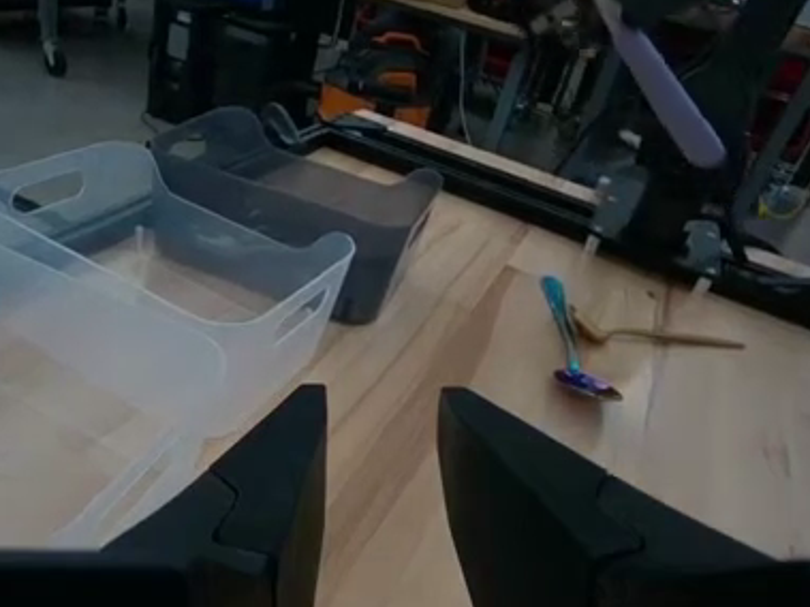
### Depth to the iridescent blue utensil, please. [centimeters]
46.3 centimeters.

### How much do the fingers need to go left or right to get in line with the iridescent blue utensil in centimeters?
15.2 centimeters to the right.

